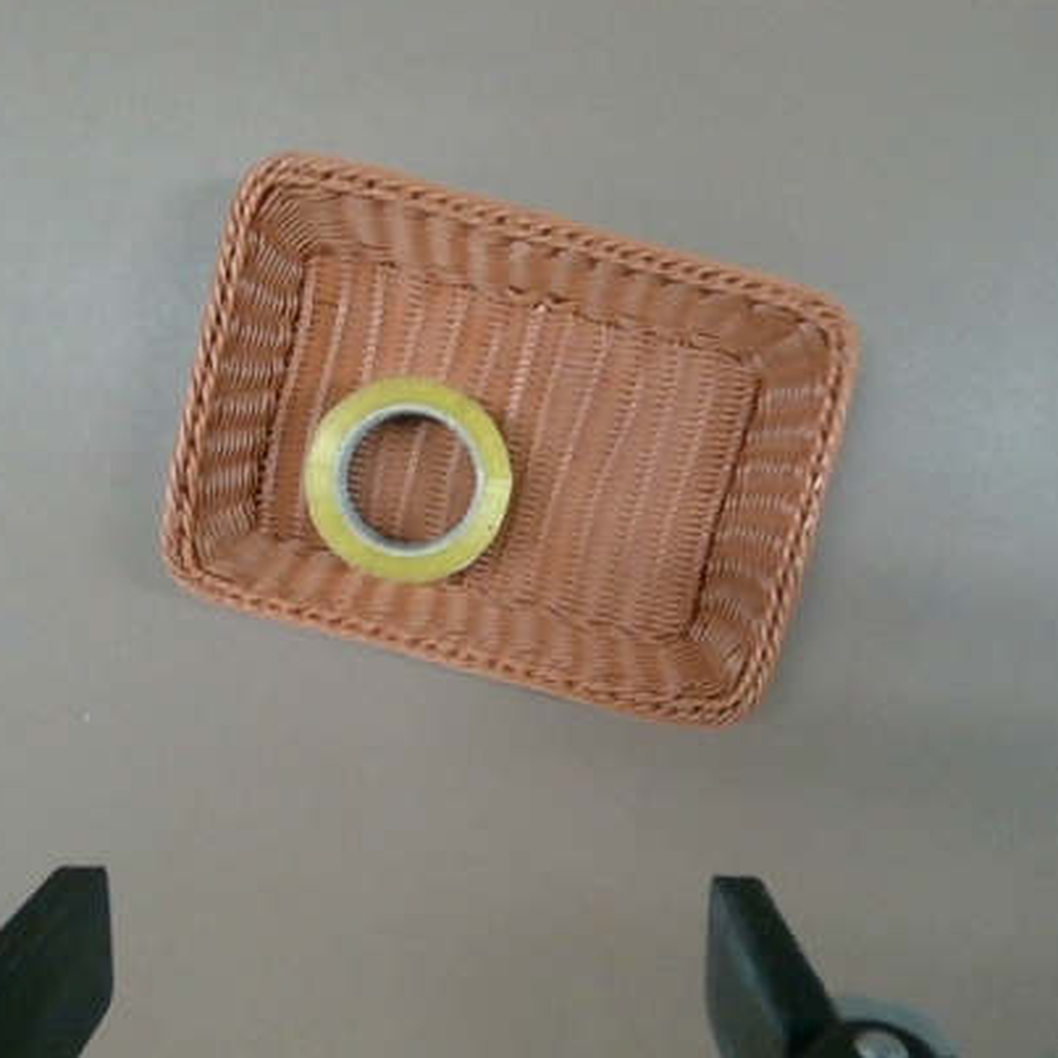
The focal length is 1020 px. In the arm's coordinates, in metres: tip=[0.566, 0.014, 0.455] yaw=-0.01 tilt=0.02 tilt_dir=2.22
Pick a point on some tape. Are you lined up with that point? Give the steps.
Tape: pixel (381, 402)
Going straight down, the gripper lands at: (469, 597)
Gap right in the picture ≈ -0.047 m
Gap up in the picture ≈ 0.114 m
Picture right, in the arm's axes = (cos(yaw), sin(yaw)) = (cos(-0.01), sin(-0.01)) = (1.000, -0.010)
Picture up, in the arm's axes = (-sin(yaw), cos(yaw)) = (0.010, 1.000)
Move = gap right × picture right + gap up × picture up = -0.047 × (1.000, -0.010) + 0.114 × (0.010, 1.000) = (-0.046, 0.114) m
Goal = tip + move = (0.566, 0.014) + (-0.046, 0.114) = (0.520, 0.128) m
Length of the move = √((-0.046)² + 0.114²) = 0.123 m
Lined up (within 0.02 m)? 0.123 ≥ 0.02, so no
